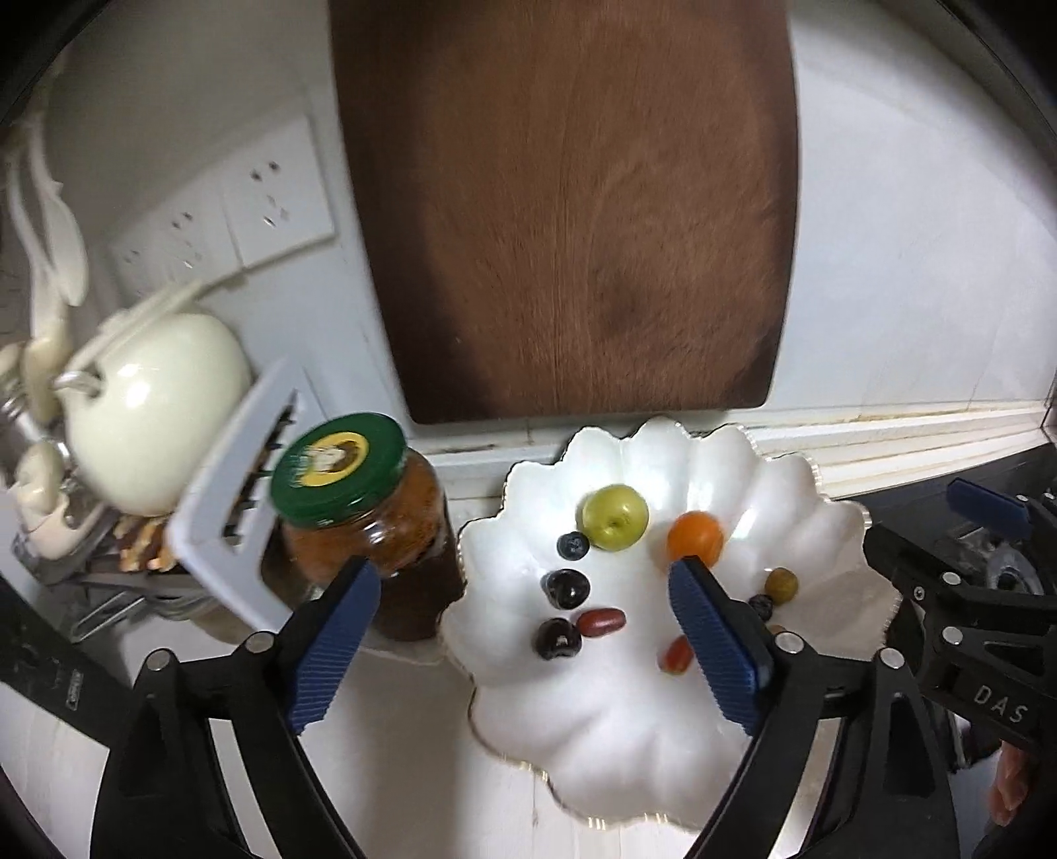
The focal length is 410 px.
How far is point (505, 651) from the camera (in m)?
0.221
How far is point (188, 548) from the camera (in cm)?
13.5
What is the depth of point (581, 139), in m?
0.167
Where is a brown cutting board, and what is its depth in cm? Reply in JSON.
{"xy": [574, 180], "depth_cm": 18.3}
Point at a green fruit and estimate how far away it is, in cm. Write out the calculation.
Pixel: (614, 517)
Endpoints: (589, 538), (641, 496)
Size in pixels = √((641 - 589)² + (538 - 496)²) = 67 px
Physical size ≈ 4.7 cm
Distance = focal length × physical size / size in pixels = 410 × 4.7 / 67 = 28.8 cm
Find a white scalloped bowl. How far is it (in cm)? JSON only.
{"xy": [625, 741], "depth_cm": 18.5}
